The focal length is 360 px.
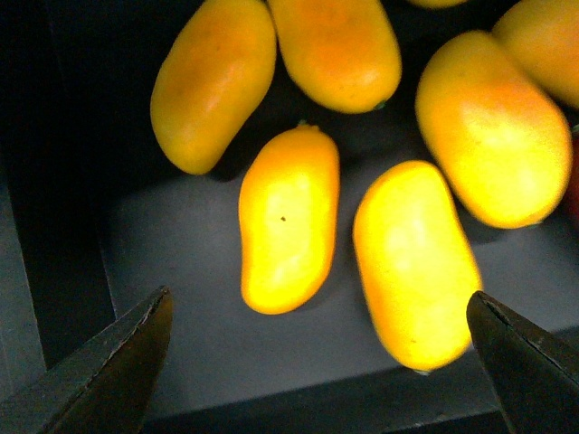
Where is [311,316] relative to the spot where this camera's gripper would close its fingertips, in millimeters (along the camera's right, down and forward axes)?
(7, 42, 144)

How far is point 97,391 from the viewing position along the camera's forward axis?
6.6 centimetres

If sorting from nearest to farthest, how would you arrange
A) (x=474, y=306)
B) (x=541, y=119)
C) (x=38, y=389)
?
(x=38, y=389) → (x=474, y=306) → (x=541, y=119)

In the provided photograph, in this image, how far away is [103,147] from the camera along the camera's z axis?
269 millimetres

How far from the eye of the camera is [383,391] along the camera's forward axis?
0.769 feet

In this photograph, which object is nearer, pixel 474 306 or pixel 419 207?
pixel 474 306

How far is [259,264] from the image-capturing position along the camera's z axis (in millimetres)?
207

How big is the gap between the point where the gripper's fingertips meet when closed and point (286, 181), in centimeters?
11.2

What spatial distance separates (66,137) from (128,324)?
24.6 cm

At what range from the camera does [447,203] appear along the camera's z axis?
0.195 metres

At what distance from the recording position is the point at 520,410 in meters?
0.081

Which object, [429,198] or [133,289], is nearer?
[429,198]

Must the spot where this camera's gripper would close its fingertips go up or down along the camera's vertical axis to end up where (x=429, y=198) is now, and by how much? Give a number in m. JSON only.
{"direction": "up", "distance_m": 0.035}

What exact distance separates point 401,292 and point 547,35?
15.8 centimetres

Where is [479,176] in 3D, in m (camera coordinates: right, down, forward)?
(0.100, -0.024, 0.189)

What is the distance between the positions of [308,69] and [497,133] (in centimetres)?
10.8

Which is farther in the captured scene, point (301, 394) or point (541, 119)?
point (301, 394)

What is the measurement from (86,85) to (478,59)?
0.272m

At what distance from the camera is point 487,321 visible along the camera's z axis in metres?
0.091

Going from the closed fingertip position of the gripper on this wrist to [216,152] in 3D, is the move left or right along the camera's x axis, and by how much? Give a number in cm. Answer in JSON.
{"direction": "left", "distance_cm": 5.4}

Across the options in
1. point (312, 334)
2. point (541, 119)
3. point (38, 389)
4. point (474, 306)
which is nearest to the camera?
point (38, 389)

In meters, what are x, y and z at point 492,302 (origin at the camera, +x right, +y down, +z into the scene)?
(0.052, 0.021, 0.092)

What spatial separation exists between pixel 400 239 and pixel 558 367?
12.3 cm

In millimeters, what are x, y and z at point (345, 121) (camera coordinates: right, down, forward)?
(37, -67, 243)

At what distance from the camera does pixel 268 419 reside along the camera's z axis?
0.245 m

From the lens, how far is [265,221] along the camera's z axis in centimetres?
20.4

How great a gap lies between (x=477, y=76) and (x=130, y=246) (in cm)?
24.7
